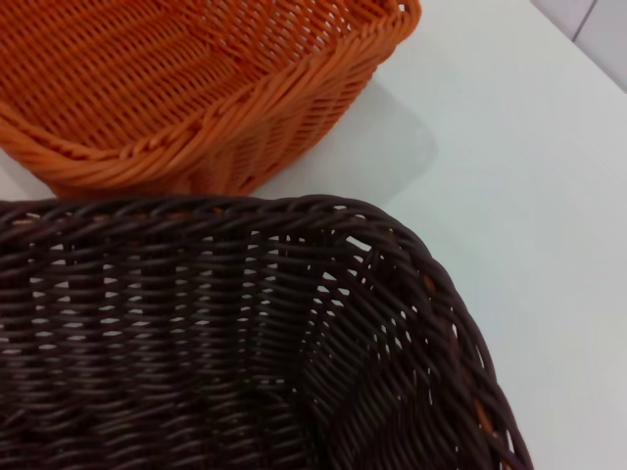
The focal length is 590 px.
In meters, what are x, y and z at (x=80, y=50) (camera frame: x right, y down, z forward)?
(-0.138, -0.108, 0.346)

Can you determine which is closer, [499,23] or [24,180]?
[24,180]

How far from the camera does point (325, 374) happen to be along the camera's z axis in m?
0.237

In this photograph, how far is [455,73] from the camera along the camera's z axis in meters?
0.406

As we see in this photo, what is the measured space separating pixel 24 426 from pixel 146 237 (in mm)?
101

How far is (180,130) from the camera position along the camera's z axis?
0.675 ft

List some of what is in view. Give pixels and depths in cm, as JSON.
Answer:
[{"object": "brown basket", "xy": [226, 343], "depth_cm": 23.4}, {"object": "orange basket", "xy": [197, 88], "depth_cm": 34.1}]

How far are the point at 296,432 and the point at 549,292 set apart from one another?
6.01 inches

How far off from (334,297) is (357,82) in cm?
11.7

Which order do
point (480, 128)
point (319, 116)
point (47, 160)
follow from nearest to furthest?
1. point (47, 160)
2. point (319, 116)
3. point (480, 128)

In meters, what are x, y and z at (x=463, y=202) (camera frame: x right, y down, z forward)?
(0.082, -0.020, 0.339)

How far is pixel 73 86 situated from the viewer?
1.078 ft

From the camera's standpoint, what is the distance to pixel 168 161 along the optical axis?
0.201m

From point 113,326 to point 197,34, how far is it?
219 mm

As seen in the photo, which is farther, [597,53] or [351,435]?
[597,53]

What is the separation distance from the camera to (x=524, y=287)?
0.309 metres

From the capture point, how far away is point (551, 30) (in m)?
0.450

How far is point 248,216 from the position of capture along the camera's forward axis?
0.620 ft
